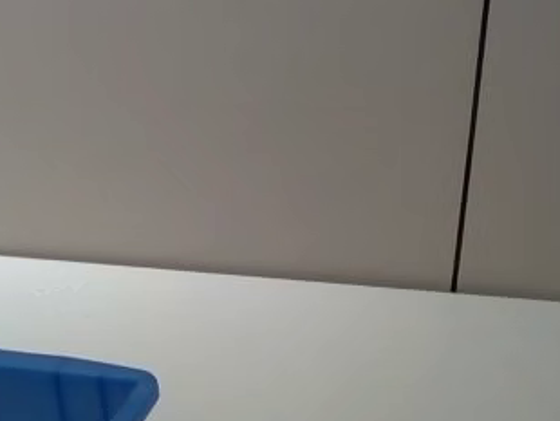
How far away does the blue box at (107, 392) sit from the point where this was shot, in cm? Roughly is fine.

33 centimetres

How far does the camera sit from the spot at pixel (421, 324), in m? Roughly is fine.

0.52 metres

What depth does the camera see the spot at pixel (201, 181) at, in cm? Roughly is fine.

58 centimetres

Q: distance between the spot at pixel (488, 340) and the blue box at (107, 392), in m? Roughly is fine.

0.28 metres

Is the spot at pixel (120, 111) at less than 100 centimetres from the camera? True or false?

true

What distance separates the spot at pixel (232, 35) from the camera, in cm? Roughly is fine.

54 centimetres

